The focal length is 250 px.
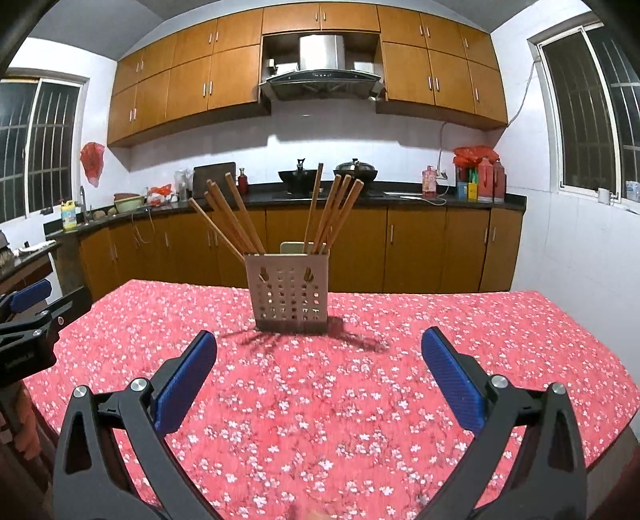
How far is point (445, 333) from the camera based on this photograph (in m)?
0.390

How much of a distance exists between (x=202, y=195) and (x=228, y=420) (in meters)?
2.094

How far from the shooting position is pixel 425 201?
1.440m

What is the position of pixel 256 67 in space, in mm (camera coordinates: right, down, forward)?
(-460, -1405, 1356)

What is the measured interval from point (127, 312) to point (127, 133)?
2099mm

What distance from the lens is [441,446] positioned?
0.604ft

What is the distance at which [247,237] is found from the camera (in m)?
0.358

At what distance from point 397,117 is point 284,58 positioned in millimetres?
1124

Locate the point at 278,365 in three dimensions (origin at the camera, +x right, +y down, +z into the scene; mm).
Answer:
(-60, 153, 331)

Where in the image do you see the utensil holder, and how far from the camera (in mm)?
(289, 294), 390 mm

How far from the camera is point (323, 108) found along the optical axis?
1.785 meters

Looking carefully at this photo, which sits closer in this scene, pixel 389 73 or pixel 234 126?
pixel 389 73

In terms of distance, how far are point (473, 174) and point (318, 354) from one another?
207.7 centimetres

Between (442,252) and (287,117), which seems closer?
(442,252)

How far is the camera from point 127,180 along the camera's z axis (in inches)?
76.27

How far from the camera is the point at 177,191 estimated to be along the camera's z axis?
191.6 cm

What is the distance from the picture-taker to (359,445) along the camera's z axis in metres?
0.204

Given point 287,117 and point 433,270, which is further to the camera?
point 287,117
